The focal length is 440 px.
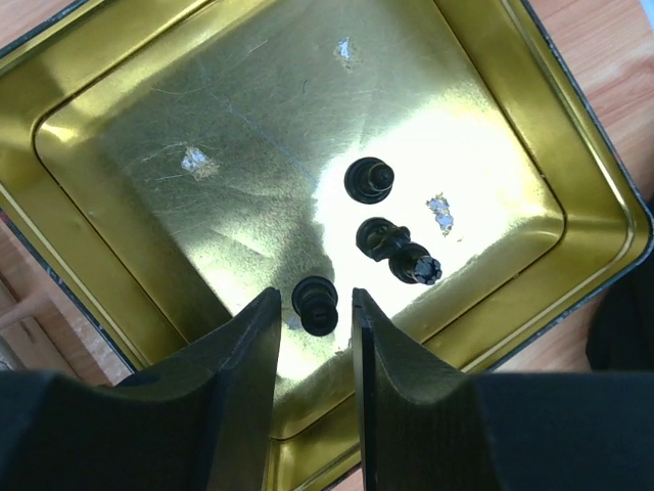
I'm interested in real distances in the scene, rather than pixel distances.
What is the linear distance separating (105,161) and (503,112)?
167mm

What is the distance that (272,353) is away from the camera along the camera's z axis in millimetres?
125

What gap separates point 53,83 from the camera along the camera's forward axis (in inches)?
6.16

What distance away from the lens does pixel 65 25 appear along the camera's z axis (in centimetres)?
12.7

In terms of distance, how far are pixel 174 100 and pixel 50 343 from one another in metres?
0.112

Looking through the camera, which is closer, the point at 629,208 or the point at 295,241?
the point at 629,208

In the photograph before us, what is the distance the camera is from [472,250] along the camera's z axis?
195 mm

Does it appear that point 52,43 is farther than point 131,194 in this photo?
No

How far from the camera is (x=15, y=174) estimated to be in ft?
0.481

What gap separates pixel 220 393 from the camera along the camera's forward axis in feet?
0.234

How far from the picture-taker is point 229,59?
17.8cm

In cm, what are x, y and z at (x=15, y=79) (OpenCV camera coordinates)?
(-9.9, -5.3, 13.9)

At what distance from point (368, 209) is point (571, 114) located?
0.272ft

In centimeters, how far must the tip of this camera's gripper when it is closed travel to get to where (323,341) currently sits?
5.1

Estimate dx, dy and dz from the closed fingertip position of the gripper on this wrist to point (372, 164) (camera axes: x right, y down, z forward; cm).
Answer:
(2.2, -5.2, 2.9)

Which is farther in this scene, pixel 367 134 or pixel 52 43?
pixel 367 134

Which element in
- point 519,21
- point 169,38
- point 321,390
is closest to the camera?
point 519,21

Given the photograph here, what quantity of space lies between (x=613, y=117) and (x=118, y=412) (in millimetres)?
229

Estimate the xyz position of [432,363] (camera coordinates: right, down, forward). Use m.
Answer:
(0.020, 0.023, 0.084)

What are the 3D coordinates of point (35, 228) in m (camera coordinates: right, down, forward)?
(-0.090, -0.005, 0.136)

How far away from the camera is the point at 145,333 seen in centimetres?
15.8

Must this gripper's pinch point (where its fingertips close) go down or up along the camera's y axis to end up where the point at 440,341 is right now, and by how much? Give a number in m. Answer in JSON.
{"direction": "down", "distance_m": 0.024}

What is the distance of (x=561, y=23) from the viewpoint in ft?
0.626

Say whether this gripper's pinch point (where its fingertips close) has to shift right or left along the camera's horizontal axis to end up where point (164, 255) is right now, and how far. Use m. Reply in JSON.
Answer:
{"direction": "left", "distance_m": 0.064}

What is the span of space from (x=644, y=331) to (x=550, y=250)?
0.048 meters

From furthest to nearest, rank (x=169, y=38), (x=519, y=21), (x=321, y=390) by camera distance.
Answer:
1. (x=321, y=390)
2. (x=169, y=38)
3. (x=519, y=21)

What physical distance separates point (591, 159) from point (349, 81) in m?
0.097
